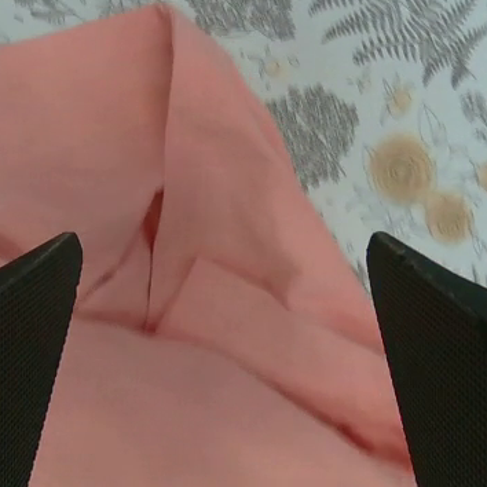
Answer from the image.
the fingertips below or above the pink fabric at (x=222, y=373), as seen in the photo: above
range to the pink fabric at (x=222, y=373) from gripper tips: 12.9 cm
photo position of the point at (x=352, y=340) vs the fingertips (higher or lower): lower
